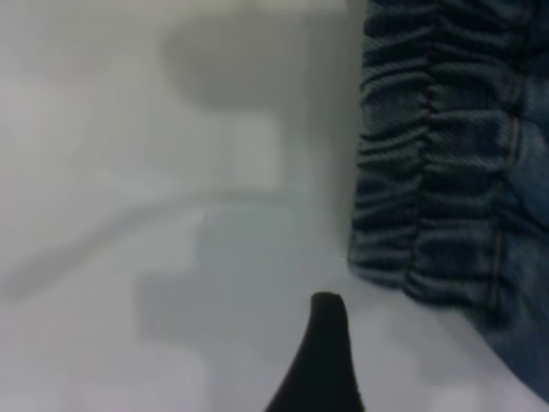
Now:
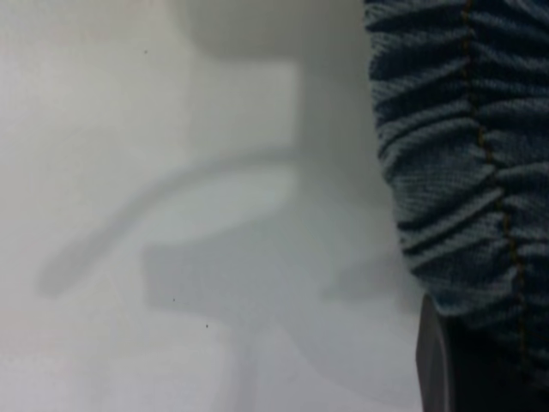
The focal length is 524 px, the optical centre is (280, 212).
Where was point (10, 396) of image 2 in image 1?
[11, 333]
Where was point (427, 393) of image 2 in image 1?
on the gripper
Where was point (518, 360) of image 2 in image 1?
on the gripper
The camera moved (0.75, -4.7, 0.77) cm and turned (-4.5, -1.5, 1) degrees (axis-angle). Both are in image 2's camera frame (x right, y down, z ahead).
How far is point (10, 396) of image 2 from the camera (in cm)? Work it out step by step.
In image 1: (11, 333)
Lens distortion: small
Corrected for the turn = (11, 333) rotated by (4.5, 1.5, -1) degrees = (34, 293)
Parallax in y = 293 - 396 = -103 px
Pixels from centre = 293 - 212 = 81 px
Depth = (focal length * move down - pixels from centre * move ahead) / parallax = (524 * (-4.7) - 81 * 0.77) / (-103) = (-2462.8 - 62.37) / (-103) = -2525.17 / (-103) = 24.5 cm
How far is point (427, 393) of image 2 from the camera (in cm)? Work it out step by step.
In image 1: it moves with the camera, so can't triangulate
Estimated depth ~ 12.1 cm
